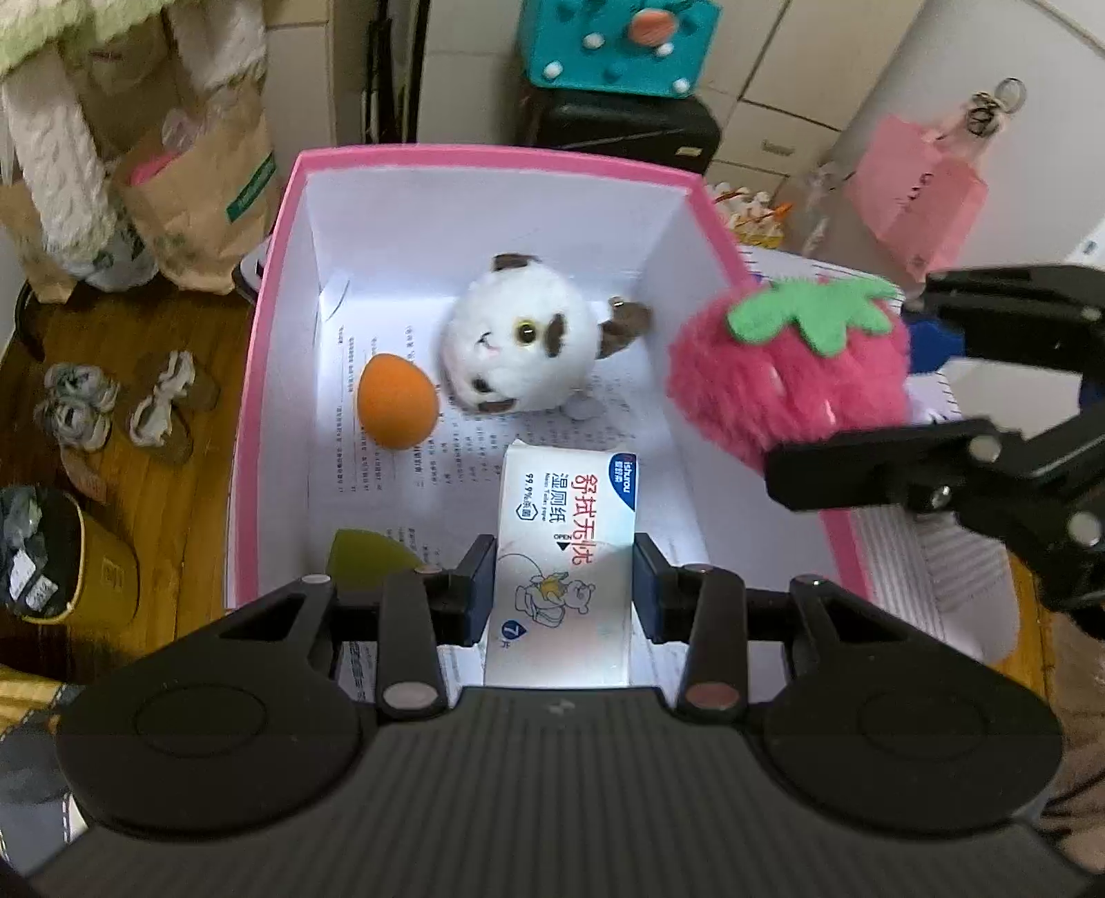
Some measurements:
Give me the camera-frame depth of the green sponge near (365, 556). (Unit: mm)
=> It's roughly 195 mm from the lens.
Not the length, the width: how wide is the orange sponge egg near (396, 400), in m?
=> Approximately 0.043 m.
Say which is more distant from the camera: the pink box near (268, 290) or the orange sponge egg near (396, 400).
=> I think the orange sponge egg.
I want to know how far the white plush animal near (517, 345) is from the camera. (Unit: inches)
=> Estimated at 8.8 in.
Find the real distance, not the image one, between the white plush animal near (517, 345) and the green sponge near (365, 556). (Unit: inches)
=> Estimated: 4.4 in.
